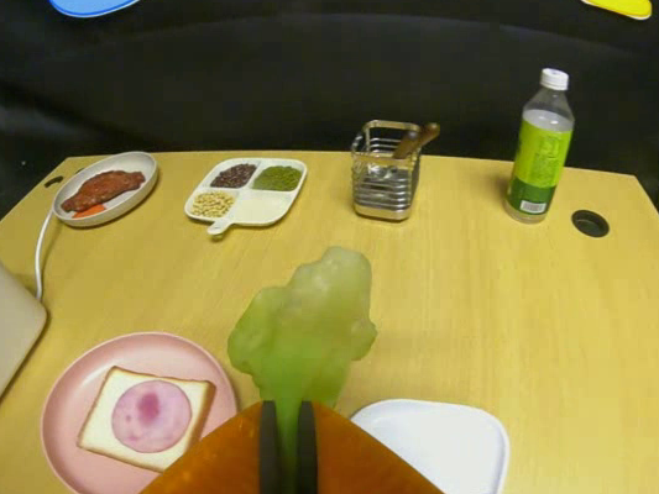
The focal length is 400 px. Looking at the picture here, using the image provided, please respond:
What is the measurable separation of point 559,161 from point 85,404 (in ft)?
1.862

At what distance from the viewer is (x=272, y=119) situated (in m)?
0.666

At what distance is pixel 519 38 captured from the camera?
1.612 ft

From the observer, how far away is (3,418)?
29.0 cm

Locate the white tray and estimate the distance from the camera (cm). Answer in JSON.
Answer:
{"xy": [443, 441], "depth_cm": 26.7}

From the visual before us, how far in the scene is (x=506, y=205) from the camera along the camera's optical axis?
1.580 ft

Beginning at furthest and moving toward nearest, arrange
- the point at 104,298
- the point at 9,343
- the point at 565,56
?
the point at 565,56 > the point at 104,298 > the point at 9,343

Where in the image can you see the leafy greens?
(306, 329)

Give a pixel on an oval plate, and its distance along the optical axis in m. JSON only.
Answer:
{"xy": [137, 171], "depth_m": 0.653}

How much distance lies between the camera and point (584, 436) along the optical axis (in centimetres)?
24.9

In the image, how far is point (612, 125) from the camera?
0.566 meters

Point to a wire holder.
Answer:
(386, 171)

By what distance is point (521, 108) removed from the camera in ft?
1.897

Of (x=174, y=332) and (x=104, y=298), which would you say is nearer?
(x=174, y=332)

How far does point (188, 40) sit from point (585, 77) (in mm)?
663

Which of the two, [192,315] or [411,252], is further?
[411,252]

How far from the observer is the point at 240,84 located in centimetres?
62.2

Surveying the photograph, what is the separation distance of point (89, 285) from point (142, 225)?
0.136m

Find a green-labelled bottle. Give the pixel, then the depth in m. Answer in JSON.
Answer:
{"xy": [540, 150], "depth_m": 0.390}

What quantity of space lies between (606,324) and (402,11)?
0.533m

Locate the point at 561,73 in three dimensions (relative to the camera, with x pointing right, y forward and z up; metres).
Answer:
(0.253, 0.343, 0.209)

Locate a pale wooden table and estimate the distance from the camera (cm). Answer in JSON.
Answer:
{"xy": [543, 341], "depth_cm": 33.1}

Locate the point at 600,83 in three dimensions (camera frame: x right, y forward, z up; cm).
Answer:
(46.3, 51.5, 31.0)
